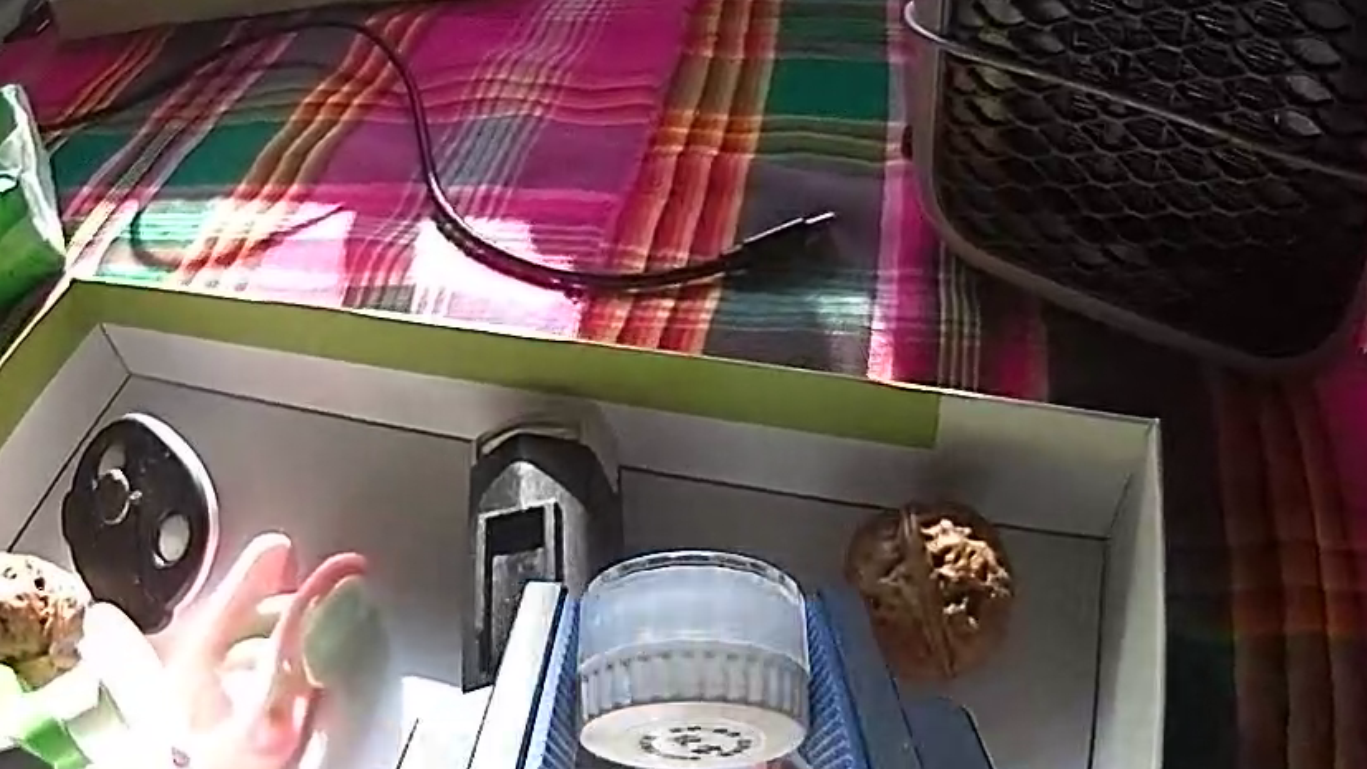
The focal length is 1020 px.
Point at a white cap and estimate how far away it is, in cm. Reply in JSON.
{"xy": [690, 657], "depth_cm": 10.4}
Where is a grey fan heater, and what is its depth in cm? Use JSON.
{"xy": [1186, 28], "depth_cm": 15.7}
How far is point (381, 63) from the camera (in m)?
0.340
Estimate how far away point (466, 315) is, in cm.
23.9
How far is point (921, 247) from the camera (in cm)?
24.1
